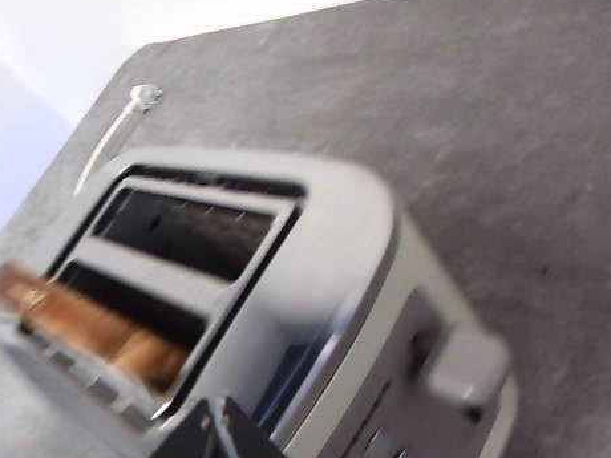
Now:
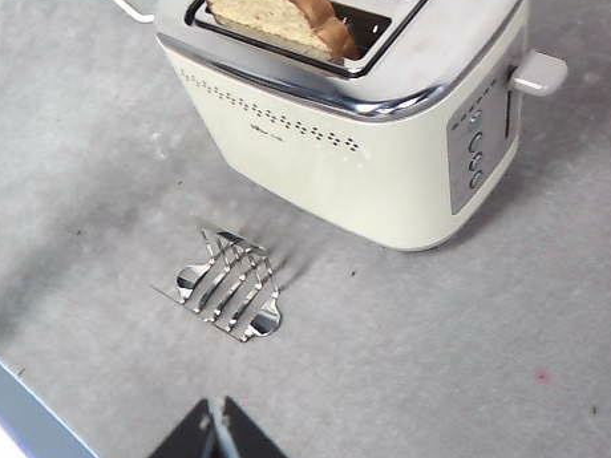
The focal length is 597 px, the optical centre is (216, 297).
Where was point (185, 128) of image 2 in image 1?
hidden
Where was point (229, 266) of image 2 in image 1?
out of view
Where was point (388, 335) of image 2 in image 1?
out of view
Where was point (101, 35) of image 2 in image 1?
hidden
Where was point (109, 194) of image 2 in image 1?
out of view
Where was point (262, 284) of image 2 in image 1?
out of view
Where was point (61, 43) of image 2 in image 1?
hidden
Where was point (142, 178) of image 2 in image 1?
[91, 451]
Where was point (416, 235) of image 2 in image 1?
out of view
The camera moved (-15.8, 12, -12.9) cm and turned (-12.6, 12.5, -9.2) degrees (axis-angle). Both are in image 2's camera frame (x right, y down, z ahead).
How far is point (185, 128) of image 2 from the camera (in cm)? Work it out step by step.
Same point in image 1: hidden, so can't triangulate
Depth ~ 64.7 cm
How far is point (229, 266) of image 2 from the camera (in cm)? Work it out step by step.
Same point in image 1: out of view, so can't triangulate
Depth ~ 54.7 cm
